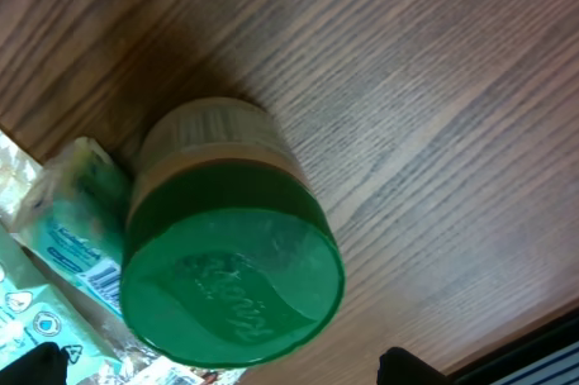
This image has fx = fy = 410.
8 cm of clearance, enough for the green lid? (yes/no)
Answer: yes
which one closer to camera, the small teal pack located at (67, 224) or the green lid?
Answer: green lid
